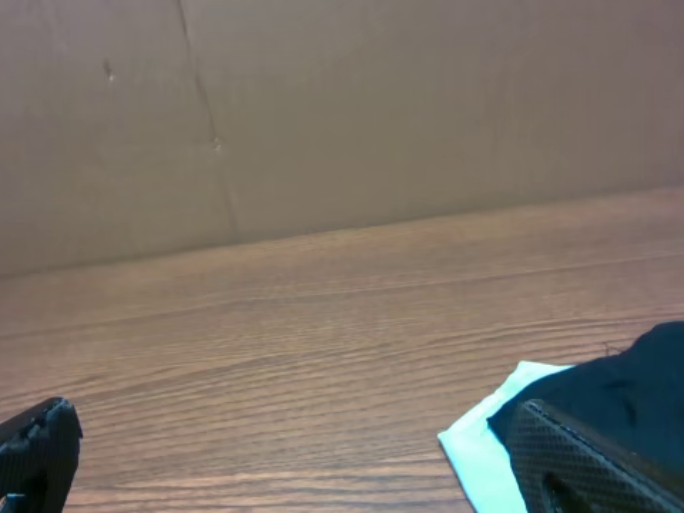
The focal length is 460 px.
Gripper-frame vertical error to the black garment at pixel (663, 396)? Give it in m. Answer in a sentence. Move 0.135m down.
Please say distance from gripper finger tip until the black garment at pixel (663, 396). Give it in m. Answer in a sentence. I estimate 0.316m.
